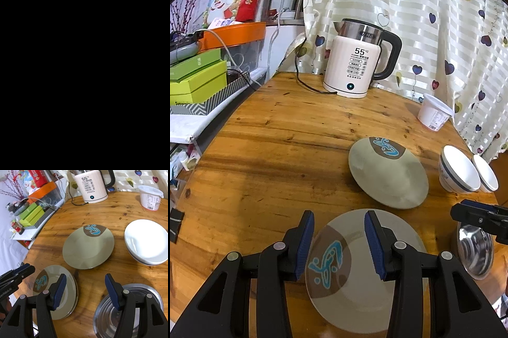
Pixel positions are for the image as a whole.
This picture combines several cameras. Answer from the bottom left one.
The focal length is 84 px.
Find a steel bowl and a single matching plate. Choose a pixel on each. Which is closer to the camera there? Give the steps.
Steel bowl: pixel (115, 317), depth: about 12.0 cm
Single matching plate: pixel (88, 247), depth: about 23.4 cm
Comparison: 12.0 < 23.4
Closer: steel bowl
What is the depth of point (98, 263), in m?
0.186
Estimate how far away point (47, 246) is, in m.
0.319
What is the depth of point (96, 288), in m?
0.174
